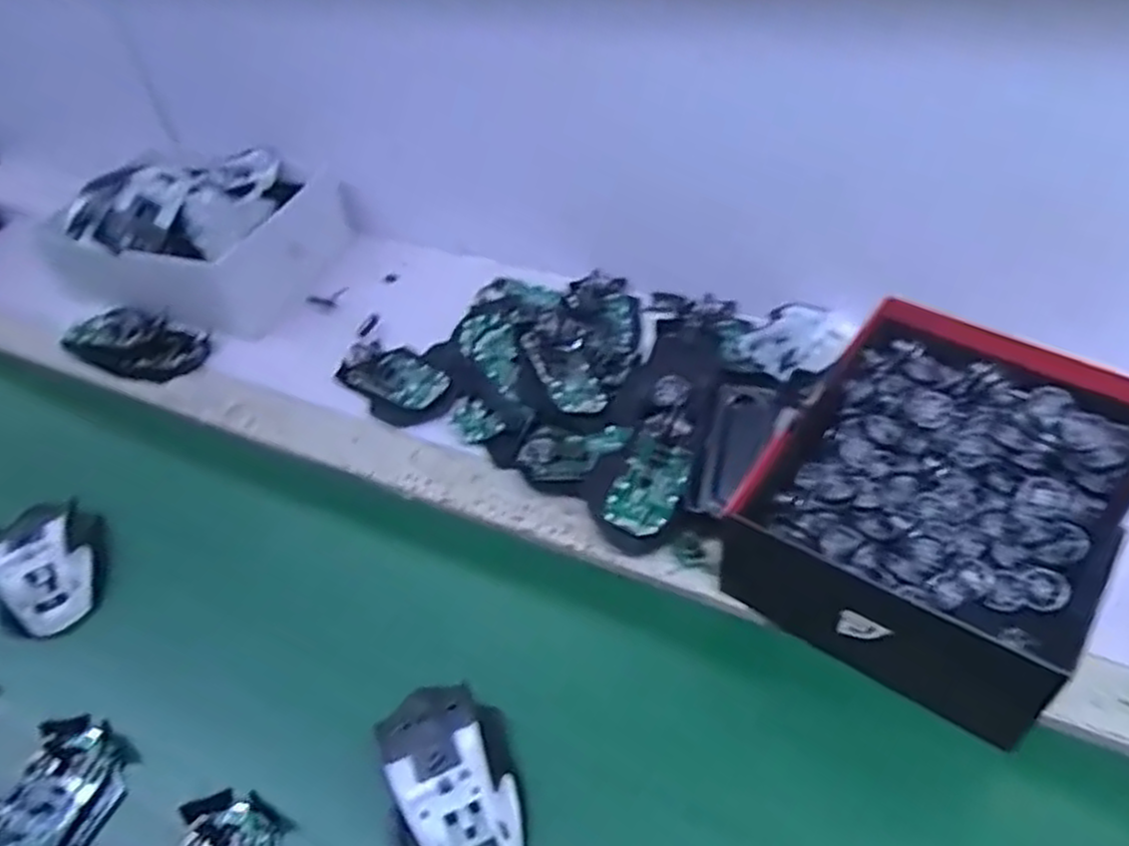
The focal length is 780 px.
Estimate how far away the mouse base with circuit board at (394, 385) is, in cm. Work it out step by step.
Edges: (350, 348), (445, 411)
Actual size ≈ 9.8 cm
Size in the image = √((445 − 350)² + (411 − 348)²) = 114 px
Depth = focal length × actual size / size in the image = 780 × 9.8 / 114 = 67.1 cm
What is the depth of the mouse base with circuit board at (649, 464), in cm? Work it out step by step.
Edges: (695, 395), (602, 534)
Actual size ≈ 12.2 cm
Size in the image = √((695 − 602)² + (534 − 395)²) = 167 px
Depth = focal length × actual size / size in the image = 780 × 12.2 / 167 = 57.0 cm
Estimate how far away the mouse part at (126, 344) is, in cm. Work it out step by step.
Edges: (75, 324), (200, 367)
Actual size ≈ 12.4 cm
Size in the image = √((200 − 75)² + (367 − 324)²) = 132 px
Depth = focal length × actual size / size in the image = 780 × 12.4 / 132 = 73.3 cm
